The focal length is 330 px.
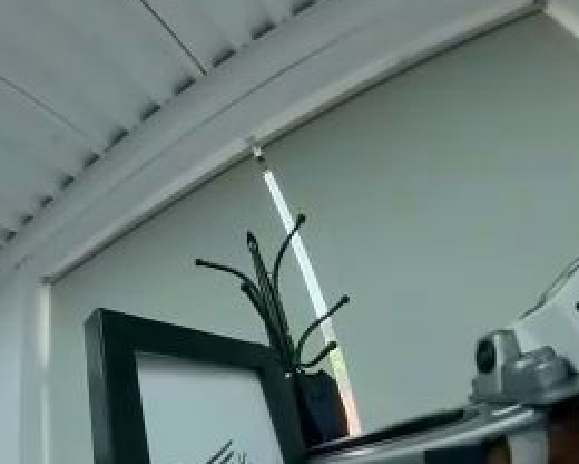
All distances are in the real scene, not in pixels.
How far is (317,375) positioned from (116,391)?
71.6cm

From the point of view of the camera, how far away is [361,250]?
1.412 m

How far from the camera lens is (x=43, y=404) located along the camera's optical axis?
1.479 m

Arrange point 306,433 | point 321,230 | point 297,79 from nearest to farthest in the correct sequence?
point 306,433 → point 321,230 → point 297,79

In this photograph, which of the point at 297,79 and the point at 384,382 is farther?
the point at 297,79

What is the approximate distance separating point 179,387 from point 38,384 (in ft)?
7.283

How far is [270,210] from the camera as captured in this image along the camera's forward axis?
1.624 metres

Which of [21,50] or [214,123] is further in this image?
[214,123]

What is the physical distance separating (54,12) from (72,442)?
222.3 centimetres

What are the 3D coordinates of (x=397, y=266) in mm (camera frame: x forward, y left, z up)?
(1341, -405, -117)

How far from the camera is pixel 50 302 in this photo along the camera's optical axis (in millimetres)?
1910

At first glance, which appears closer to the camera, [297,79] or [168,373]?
[168,373]

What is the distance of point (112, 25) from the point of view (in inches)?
53.00

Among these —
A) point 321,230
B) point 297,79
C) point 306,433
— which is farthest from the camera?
point 297,79

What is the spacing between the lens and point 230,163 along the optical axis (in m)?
1.837

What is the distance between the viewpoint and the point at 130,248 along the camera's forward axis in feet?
6.011

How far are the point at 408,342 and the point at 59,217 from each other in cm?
199.7

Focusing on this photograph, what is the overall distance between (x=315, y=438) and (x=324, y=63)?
1601 mm

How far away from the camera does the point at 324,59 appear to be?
5.531 feet

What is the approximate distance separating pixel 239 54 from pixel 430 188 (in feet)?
3.579

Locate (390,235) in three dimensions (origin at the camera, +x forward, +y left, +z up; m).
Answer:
(1.405, -0.392, -0.006)

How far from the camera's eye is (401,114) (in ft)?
5.391

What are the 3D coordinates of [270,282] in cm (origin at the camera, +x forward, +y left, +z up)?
(89.1, 4.5, -12.8)
